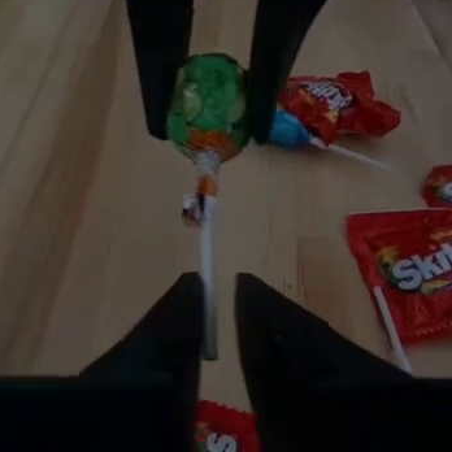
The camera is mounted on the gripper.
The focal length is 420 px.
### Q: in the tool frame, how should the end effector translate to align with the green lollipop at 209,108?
The move is 0.004 m left and 0.045 m up.

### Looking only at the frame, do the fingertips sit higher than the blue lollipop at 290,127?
No.

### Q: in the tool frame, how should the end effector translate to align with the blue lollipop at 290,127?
The move is 0.051 m right and 0.023 m up.

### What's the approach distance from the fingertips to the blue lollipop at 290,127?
0.157 m ahead.

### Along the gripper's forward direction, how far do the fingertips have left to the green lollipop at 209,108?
Approximately 0.022 m.

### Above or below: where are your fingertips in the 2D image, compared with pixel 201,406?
In the 2D image, the fingertips are above pixel 201,406.

